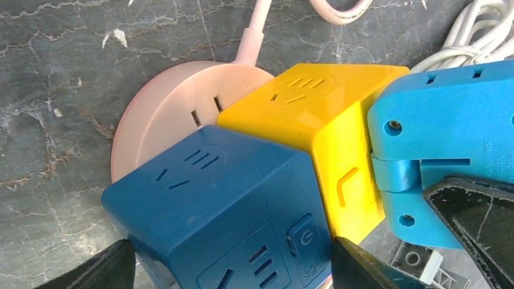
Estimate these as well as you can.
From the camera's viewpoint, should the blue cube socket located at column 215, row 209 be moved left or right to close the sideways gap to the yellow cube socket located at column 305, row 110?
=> right
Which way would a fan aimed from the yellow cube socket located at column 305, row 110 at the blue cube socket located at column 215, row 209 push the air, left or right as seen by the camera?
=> left
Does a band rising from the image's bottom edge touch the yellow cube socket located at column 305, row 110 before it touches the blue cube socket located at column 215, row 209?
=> no
